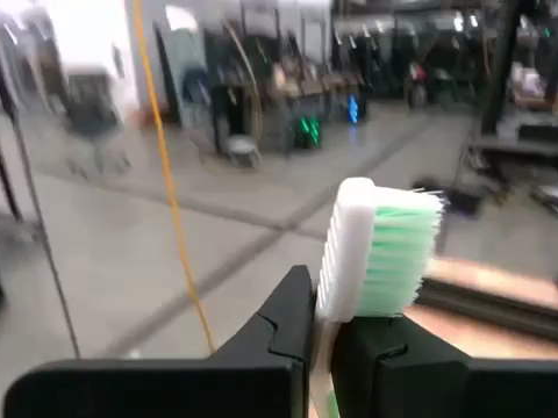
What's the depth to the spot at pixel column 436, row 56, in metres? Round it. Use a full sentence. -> Measured from the camera, the spot at pixel column 436, row 56 is 5.3 m away.
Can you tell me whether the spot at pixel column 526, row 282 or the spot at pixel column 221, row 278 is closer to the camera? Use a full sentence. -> Of the spot at pixel column 526, row 282 and the spot at pixel column 221, row 278, the lower depth value goes to the spot at pixel column 526, row 282.
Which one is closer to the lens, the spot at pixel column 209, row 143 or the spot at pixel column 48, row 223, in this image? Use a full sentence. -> In the depth comparison of the spot at pixel column 209, row 143 and the spot at pixel column 48, row 223, the closer one is the spot at pixel column 48, row 223.
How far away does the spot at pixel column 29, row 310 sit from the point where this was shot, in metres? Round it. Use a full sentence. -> In this image, the depth of the spot at pixel column 29, row 310 is roughly 1.9 m.
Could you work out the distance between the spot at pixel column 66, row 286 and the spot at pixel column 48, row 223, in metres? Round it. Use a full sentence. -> In the real scene, the spot at pixel column 66, row 286 and the spot at pixel column 48, row 223 are separated by 1.1 m, point to point.
